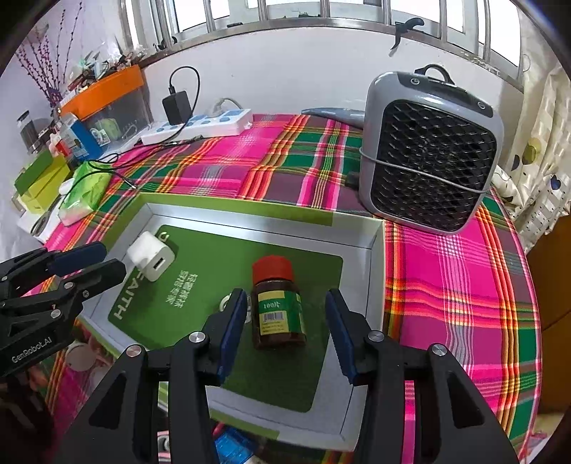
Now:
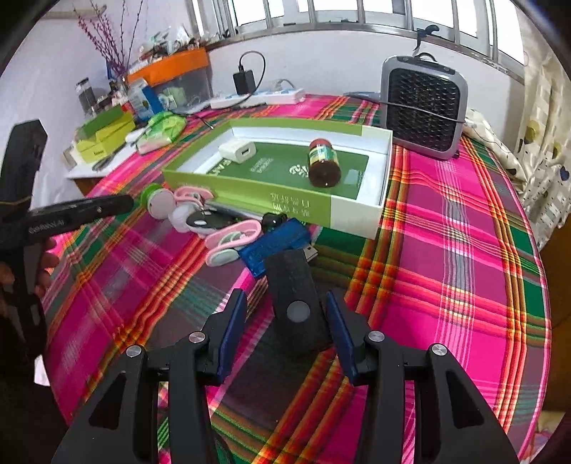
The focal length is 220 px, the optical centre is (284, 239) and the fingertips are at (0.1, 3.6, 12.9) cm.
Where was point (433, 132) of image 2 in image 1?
[445, 208]
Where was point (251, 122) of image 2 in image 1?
[170, 197]
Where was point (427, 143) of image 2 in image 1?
[431, 223]
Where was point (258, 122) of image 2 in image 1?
[178, 198]
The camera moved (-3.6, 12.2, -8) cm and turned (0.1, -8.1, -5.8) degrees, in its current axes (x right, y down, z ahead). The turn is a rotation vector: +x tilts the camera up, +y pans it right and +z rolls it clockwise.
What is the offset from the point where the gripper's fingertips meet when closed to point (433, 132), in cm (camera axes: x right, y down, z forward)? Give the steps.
Match in image 1: (445, 208)
Lens distortion: too large to triangulate
Depth ≈ 20.1 cm
Right of the camera ≈ 18.6 cm
Down from the camera ≈ -13.3 cm
From the fingertips = (right, down, depth) - fingertips = (18.6, -13.3, 20.1) - (0.1, 3.6, 12.9) = (18.5, -16.9, 7.2) cm
Is that point where the fingertips would close? no
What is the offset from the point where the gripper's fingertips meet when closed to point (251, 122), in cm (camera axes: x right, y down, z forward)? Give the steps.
Match in image 1: (170, 197)
Lens distortion: too large to triangulate
Depth ≈ 28.7 cm
Right of the camera ≈ -4.7 cm
Down from the camera ≈ -17.1 cm
From the fingertips = (right, down, depth) - fingertips = (-4.7, -17.1, 28.7) - (0.1, 3.6, 12.9) = (-4.8, -20.7, 15.8) cm
Is that point where the fingertips would close? no
